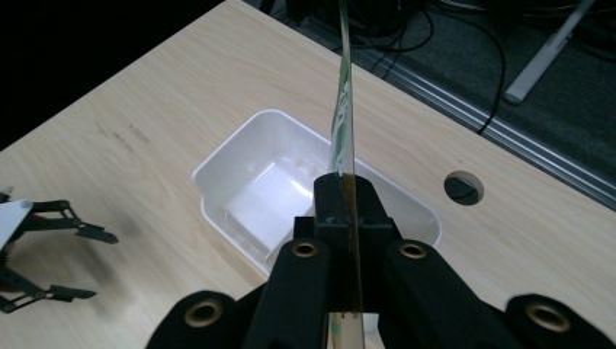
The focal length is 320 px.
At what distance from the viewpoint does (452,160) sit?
0.421m

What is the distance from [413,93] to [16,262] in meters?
1.316

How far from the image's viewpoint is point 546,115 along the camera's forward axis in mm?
1219

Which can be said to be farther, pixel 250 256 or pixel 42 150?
pixel 42 150

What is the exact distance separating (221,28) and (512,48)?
1.372 metres

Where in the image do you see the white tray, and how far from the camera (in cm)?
[224, 157], 35.8 cm

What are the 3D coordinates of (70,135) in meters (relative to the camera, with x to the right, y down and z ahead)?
(-0.368, -0.060, 0.486)

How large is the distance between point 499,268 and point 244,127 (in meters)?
0.331

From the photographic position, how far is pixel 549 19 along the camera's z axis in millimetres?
1425

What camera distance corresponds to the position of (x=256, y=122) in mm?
376

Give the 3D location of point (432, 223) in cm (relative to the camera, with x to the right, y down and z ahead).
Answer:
(11.8, 4.6, 29.8)

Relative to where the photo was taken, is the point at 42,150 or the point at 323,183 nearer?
the point at 323,183

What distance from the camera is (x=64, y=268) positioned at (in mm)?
390

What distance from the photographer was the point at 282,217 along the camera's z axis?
1.305ft

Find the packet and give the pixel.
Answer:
(345, 109)

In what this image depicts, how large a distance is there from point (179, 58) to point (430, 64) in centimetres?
117.4

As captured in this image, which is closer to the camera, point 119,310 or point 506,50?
point 119,310

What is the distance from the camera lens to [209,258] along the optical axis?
38.3 centimetres

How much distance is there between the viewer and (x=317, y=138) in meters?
0.351
